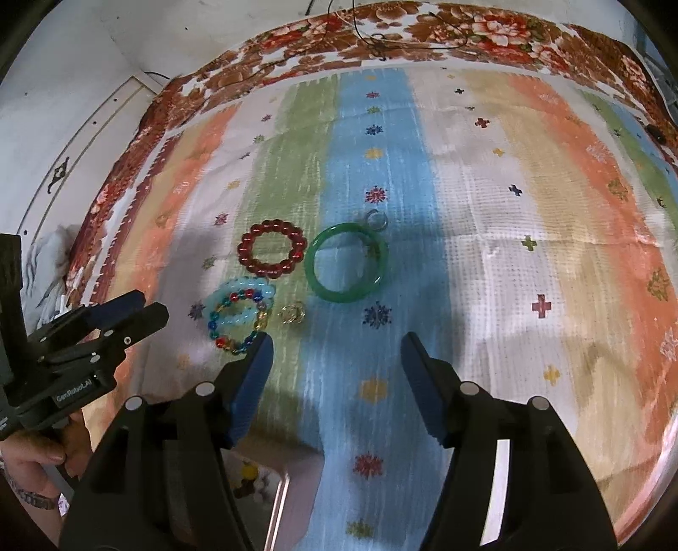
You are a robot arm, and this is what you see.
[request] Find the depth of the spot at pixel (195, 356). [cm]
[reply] Maybe 22.8 centimetres.
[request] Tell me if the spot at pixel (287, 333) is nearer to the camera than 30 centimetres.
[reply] Yep.
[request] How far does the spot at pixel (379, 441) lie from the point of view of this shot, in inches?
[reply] Maybe 6.2 inches.
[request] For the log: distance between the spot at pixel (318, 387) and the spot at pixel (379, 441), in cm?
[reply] 6.4 centimetres
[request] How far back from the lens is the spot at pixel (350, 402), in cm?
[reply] Its depth is about 17.6 centimetres.
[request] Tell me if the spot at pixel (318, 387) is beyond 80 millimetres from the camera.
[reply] Yep.
